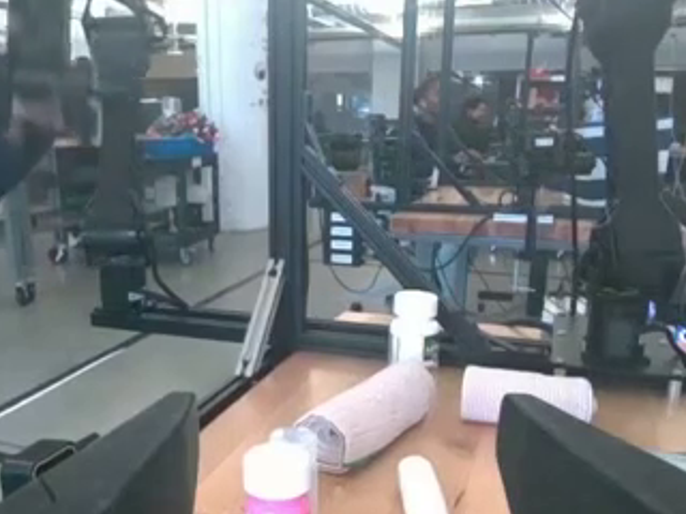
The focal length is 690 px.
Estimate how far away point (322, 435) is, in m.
0.51
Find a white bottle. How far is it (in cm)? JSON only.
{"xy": [414, 333], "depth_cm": 68.2}
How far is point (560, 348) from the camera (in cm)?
74.5
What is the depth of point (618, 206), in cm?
67.0
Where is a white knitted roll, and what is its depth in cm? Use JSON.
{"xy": [361, 420], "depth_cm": 52.2}
